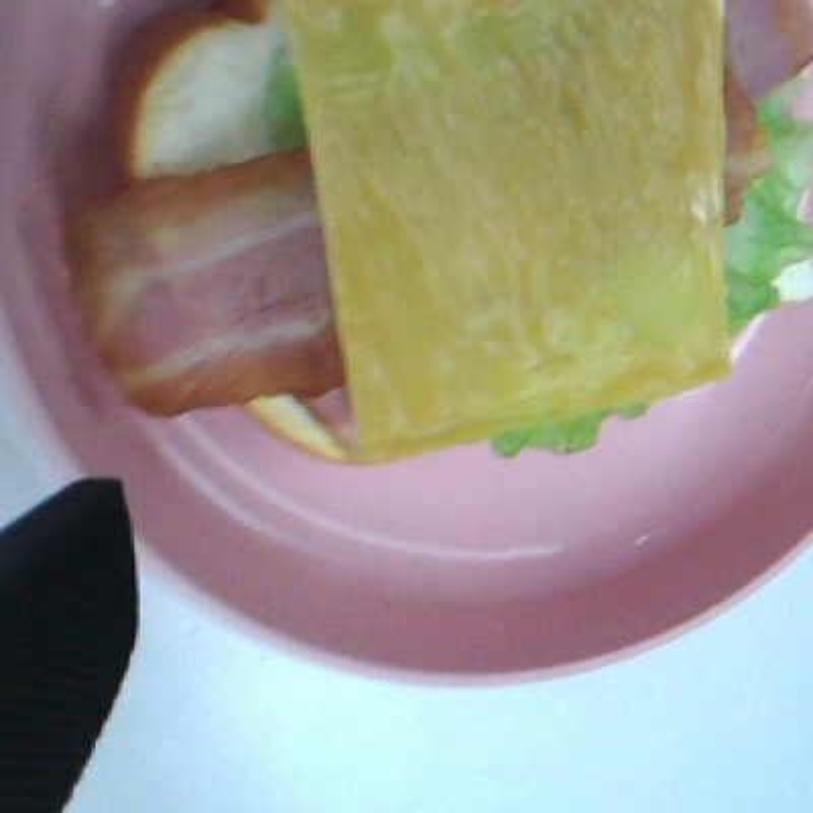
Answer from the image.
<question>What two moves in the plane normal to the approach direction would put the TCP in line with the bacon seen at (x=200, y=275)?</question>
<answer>The offset is 48 mm left and 11 mm up.</answer>
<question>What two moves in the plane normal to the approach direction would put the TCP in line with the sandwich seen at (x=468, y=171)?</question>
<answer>The offset is 2 mm left and 30 mm up.</answer>
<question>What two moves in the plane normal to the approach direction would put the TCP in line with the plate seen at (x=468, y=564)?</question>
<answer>The offset is 2 mm left and 68 mm down.</answer>
